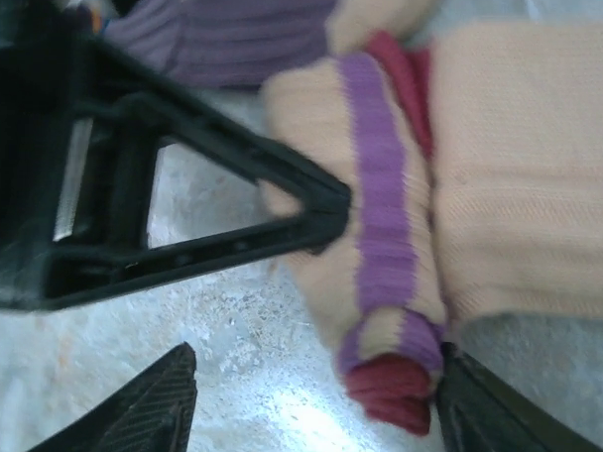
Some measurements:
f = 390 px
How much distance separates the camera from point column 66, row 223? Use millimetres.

85 mm

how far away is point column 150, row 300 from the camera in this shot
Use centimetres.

19.5 cm

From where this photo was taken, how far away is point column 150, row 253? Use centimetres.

9.2 cm

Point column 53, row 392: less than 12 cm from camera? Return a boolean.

False

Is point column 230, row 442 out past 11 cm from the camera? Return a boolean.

True

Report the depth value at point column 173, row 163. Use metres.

0.211 m

